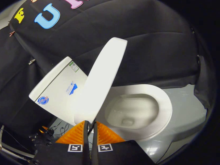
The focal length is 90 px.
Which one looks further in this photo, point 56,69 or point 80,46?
point 80,46

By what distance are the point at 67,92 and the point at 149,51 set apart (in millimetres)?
620

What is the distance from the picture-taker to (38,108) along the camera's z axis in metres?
0.841

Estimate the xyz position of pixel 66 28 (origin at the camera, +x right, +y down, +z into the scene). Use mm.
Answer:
(-338, -548, 549)

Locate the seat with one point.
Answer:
[164, 106]

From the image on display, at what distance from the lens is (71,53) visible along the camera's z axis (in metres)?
0.758

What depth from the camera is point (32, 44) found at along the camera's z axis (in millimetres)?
742

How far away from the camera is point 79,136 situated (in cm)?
8.0

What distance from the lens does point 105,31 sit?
52.2 cm

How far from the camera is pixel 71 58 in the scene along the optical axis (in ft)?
2.669

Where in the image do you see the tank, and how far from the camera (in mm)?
(59, 90), 382 mm

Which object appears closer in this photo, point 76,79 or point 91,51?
point 76,79

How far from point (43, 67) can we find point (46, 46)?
39.6 cm

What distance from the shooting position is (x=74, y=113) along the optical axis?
0.435 metres

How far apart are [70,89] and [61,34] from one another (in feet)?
2.057

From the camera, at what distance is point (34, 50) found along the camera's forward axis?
0.806m

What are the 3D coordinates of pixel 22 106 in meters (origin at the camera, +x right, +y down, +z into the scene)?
(-1.082, 0.348, 0.643)

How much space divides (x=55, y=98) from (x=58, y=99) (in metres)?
0.013
